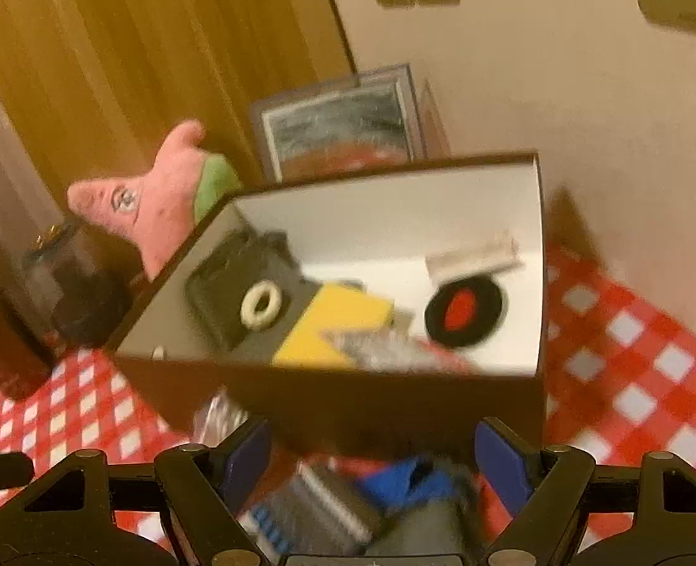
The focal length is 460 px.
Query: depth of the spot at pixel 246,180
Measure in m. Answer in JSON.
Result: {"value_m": 0.711}
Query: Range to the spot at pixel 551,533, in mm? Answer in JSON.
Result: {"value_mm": 59}
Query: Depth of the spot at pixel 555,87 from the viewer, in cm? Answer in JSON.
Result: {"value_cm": 35.7}
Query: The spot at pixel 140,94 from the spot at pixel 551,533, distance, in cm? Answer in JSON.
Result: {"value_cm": 68.5}
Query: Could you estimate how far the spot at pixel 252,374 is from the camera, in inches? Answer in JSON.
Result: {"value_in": 11.4}
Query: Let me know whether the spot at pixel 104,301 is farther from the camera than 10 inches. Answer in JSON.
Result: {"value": true}
